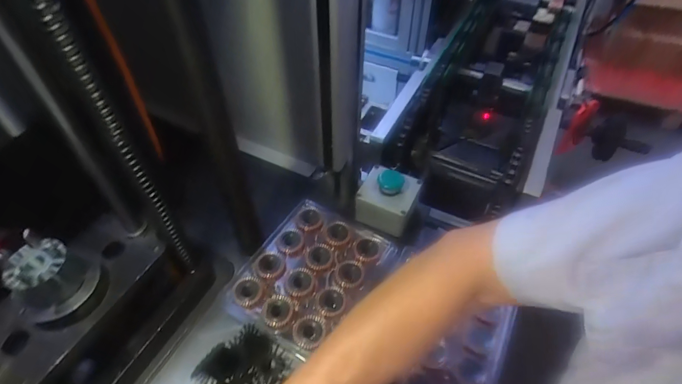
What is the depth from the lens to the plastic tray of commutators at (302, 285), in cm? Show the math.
Edges: (361, 227), (267, 332)
Real size parallel to the image plane ≈ 18.5 cm
Size in the image = √((361 − 267)² + (332 − 227)²) = 141 px
Focal length ≈ 400 px
Distance from the camera = focal length × real size / size in the image = 400 × 18.5 / 141 = 52.5 cm
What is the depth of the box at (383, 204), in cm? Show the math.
Edges: (406, 174), (381, 231)
Real size parallel to the image plane ≈ 9.3 cm
Size in the image = √((406 − 381)² + (231 − 174)²) = 62 px
Distance from the camera = focal length × real size / size in the image = 400 × 9.3 / 62 = 60.0 cm
